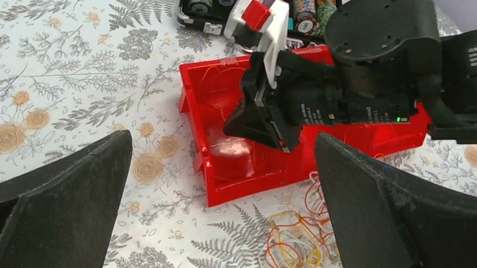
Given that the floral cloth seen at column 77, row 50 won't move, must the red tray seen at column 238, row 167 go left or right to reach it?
left
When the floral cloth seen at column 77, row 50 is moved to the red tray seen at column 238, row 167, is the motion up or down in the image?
down
